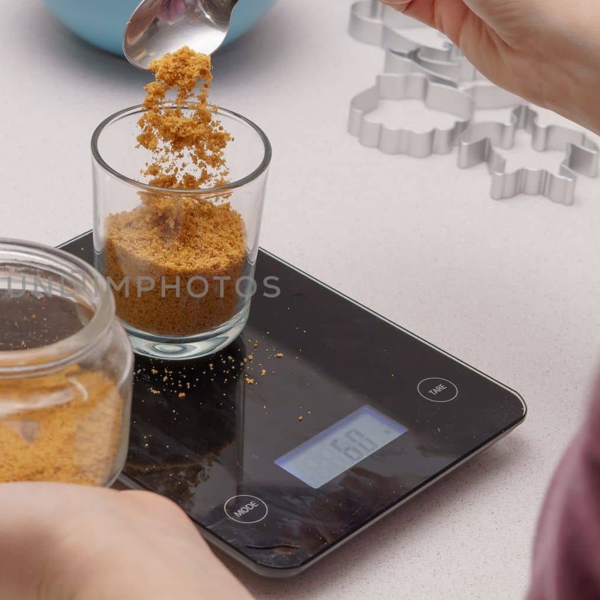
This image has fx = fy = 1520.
1. Tell me how wide the digital kitchen scale @ (x=305, y=422) is. In mm, please. A rough figure will do. Reply in plain English.
Somewhere near 165 mm.
2. Let me know the depth of the digital kitchen scale @ (x=305, y=422). In mm, please. A rough figure will do. Reply in plain English.
640 mm or so.
3. Find the real distance, not the image one, between the digital kitchen scale @ (x=305, y=422) and the metal cookie cutter @ (x=541, y=141). In mm, please. A rough figure will do. Reply in plain English.
About 308 mm.
4. How far is the metal cookie cutter @ (x=541, y=141) from where the picture was taken in mm? A rough figure will do. Reply in plain English.
Around 864 mm.
